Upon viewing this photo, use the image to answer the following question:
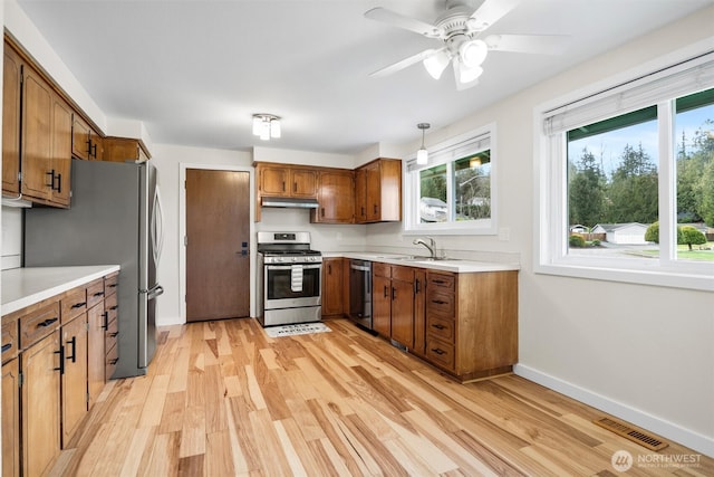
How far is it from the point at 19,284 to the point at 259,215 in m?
3.13

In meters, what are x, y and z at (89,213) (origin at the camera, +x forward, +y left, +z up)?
(2.73, 1.94, 0.18)

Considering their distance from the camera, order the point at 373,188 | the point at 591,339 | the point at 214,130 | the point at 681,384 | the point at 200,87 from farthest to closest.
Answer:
the point at 373,188 > the point at 214,130 > the point at 200,87 > the point at 591,339 > the point at 681,384

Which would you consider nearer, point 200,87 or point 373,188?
point 200,87

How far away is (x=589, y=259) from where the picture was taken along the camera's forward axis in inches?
103

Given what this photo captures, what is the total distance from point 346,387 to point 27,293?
1954 millimetres

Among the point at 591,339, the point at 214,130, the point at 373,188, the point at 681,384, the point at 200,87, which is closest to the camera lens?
the point at 681,384

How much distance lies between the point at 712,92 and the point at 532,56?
3.16 feet

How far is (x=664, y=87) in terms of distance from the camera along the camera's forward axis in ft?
7.02

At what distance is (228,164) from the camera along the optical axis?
4.95 metres

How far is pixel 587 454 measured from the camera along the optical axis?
193 centimetres

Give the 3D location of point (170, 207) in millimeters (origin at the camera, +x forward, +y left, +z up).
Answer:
(4633, 2304, 385)

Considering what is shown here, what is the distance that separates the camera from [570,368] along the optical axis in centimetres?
260

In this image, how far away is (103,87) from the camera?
290 cm

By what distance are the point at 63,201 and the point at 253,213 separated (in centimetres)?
256

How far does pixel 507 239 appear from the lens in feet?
10.2

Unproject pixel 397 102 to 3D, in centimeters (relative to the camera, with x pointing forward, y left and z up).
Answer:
(327, -35, 118)

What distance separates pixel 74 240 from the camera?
105 inches

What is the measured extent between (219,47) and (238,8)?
44cm

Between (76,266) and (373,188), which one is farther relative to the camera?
(373,188)

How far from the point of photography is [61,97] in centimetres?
254

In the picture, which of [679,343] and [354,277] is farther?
[354,277]

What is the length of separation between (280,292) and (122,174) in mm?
2236
